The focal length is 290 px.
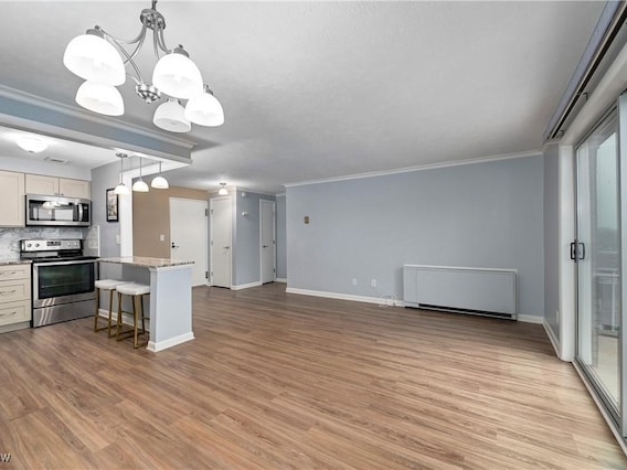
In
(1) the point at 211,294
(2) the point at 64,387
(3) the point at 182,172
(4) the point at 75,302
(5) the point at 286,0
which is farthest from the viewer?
(1) the point at 211,294

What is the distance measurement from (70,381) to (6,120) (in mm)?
2191

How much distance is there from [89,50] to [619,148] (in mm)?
2826

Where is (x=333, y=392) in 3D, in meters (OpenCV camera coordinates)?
(0.16, 1.24, 2.34)

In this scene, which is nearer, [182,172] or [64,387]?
[64,387]

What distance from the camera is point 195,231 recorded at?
23.0 ft

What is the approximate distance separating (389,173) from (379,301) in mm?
2314

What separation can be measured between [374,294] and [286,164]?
281cm

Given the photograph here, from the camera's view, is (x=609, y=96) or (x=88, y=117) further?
(x=88, y=117)

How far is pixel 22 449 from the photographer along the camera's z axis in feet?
5.46

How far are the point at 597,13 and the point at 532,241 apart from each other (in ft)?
11.2

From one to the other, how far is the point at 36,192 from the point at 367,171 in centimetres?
522

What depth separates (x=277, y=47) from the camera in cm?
178

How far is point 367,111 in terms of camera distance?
9.07 feet

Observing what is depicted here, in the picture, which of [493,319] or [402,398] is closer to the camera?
[402,398]

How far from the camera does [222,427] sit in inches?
74.4

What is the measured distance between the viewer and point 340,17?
5.10ft

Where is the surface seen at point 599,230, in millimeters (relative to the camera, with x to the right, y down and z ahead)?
(2272, -40, 2437)

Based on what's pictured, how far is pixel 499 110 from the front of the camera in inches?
111

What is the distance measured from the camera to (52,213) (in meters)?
4.32

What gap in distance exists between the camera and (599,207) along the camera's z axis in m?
2.43

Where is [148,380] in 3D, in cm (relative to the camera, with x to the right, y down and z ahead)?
(-143, 125, 249)

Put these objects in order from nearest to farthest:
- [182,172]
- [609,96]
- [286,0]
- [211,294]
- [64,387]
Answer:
[286,0] → [609,96] → [64,387] → [182,172] → [211,294]
